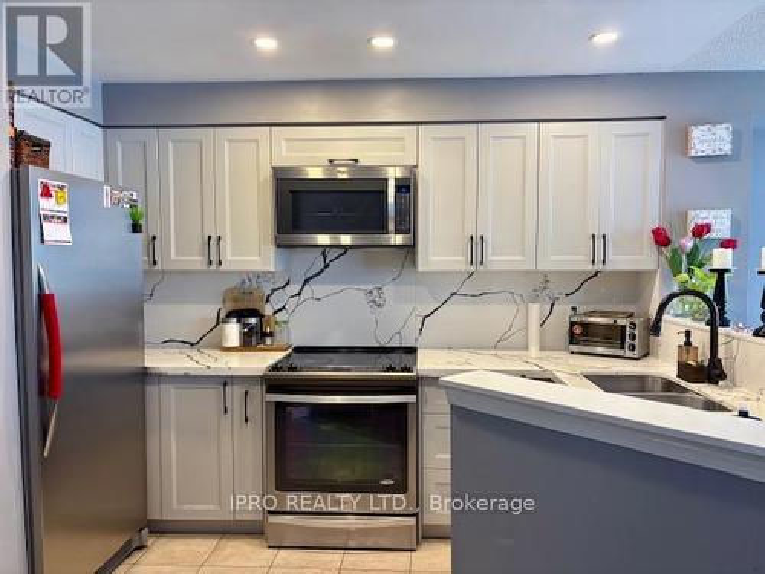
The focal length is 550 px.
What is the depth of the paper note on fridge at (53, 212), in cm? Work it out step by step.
Endpoints: (52, 179), (57, 245)
Actual span ≈ 24.7 cm
Apparent span = √((57 − 52)² + (245 − 179)²) = 66 px
Distance = focal length × actual span / apparent span = 550 × 24.7 / 66 = 205.8 cm
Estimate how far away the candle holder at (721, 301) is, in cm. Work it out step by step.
Endpoints: (720, 269), (720, 327)
Actual span ≈ 26.7 cm
Apparent span = 327 − 269 = 58 px
Distance = focal length × actual span / apparent span = 550 × 26.7 / 58 = 253.2 cm
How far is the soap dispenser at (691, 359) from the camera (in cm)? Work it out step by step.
Endpoints: (688, 329), (688, 382)
Actual span ≈ 24.5 cm
Apparent span = 382 − 329 = 53 px
Distance = focal length × actual span / apparent span = 550 × 24.5 / 53 = 254.2 cm
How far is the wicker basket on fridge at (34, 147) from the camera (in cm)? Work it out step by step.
Endpoints: (24, 130), (24, 165)
Actual span ≈ 13.9 cm
Apparent span = 165 − 130 = 35 px
Distance = focal length × actual span / apparent span = 550 × 13.9 / 35 = 218.4 cm
